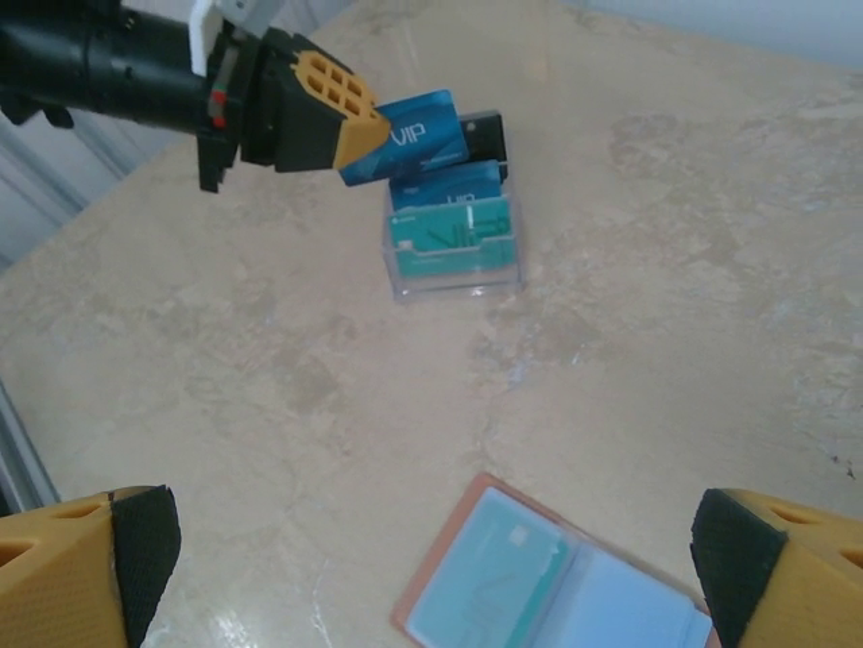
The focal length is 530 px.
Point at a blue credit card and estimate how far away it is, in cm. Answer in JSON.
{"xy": [422, 128], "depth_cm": 32.6}
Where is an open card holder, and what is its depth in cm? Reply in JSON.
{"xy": [540, 582], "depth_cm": 30.1}
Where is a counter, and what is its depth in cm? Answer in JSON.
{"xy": [270, 392], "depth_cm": 42.5}
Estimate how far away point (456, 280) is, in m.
0.43
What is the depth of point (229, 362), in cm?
45.1
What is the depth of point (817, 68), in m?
0.47
